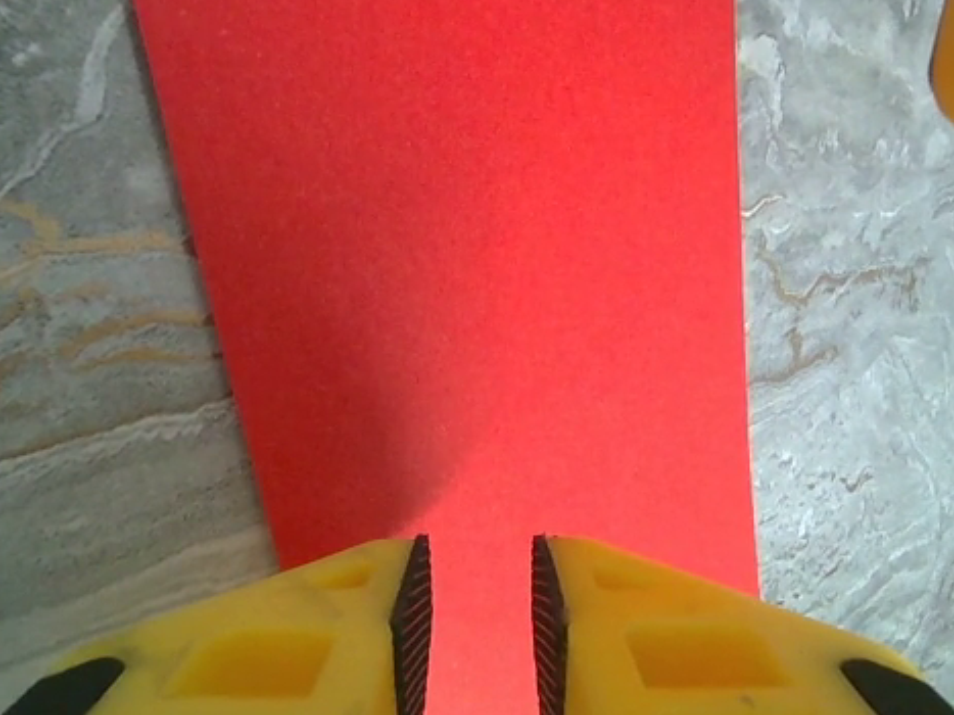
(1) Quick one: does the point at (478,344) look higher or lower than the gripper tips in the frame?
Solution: The point at (478,344) is higher in the frame.
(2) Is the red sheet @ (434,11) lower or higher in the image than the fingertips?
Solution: In the image, the red sheet @ (434,11) appears higher than the fingertips.
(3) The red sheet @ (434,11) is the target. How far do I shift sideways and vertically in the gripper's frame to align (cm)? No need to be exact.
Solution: Move 1 centimeter left and 6 centimeters up.
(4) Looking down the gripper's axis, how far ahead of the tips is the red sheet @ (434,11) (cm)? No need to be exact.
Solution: Around 3 centimeters forward.
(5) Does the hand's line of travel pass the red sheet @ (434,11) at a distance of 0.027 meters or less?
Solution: no
